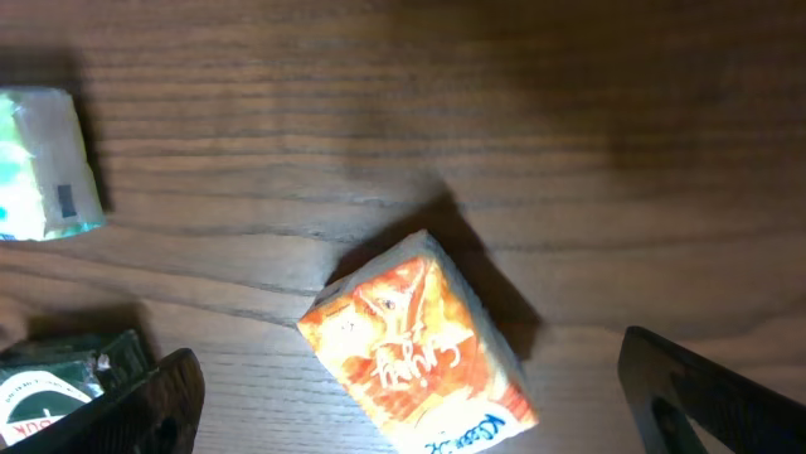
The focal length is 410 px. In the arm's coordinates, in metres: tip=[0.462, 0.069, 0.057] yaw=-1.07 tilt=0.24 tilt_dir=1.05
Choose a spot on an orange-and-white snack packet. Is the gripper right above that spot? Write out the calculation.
Orange-and-white snack packet: pixel (401, 334)
Where the gripper would land: (413, 312)
Error right in the image ≈ -0.004 m
Error up in the image ≈ -0.007 m
Image right, in the arm's axes = (cos(yaw), sin(yaw)) = (cos(-1.07), sin(-1.07)) = (0.480, -0.877)
Image up, in the arm's axes = (-sin(yaw), cos(yaw)) = (0.877, 0.480)
Move = error right × image right + error up × image up = -0.004 × (0.480, -0.877) + (-0.007) × (0.877, 0.480) = (-0.008, 0.000) m
Goal = tip + move = (0.462, 0.069) + (-0.008, 0.000) = (0.454, 0.069) m
Length of the move = √((-0.008)² + 0.000²) = 0.008 m
Lined up (within 0.02 m)? 0.008 < 0.02, so yes
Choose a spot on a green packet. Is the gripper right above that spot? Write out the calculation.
Green packet: pixel (59, 372)
Where the gripper would land: (413, 312)
Error right in the image ≈ -0.142 m
Error up in the image ≈ -0.039 m
Image right, in the arm's axes = (cos(yaw), sin(yaw)) = (cos(-1.07), sin(-1.07)) = (0.480, -0.877)
Image up, in the arm's axes = (-sin(yaw), cos(yaw)) = (0.877, 0.480)
Move = error right × image right + error up × image up = -0.142 × (0.480, -0.877) + (-0.039) × (0.877, 0.480) = (-0.102, 0.106) m
Goal = tip + move = (0.462, 0.069) + (-0.102, 0.106) = (0.360, 0.175) m
Length of the move = √((-0.102)² + 0.106²) = 0.147 m
Lined up (within 0.02 m)? 0.147 ≥ 0.02, so no
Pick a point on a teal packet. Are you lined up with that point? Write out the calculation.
Teal packet: pixel (52, 209)
Where the gripper would land: (413, 312)
Error right in the image ≈ -0.130 m
Error up in the image ≈ 0.028 m
Image right, in the arm's axes = (cos(yaw), sin(yaw)) = (cos(-1.07), sin(-1.07)) = (0.480, -0.877)
Image up, in the arm's axes = (-sin(yaw), cos(yaw)) = (0.877, 0.480)
Move = error right × image right + error up × image up = -0.130 × (0.480, -0.877) + 0.028 × (0.877, 0.480) = (-0.038, 0.127) m
Goal = tip + move = (0.462, 0.069) + (-0.038, 0.127) = (0.424, 0.196) m
Length of the move = √((-0.038)² + 0.127²) = 0.133 m
Lined up (within 0.02 m)? 0.133 ≥ 0.02, so no
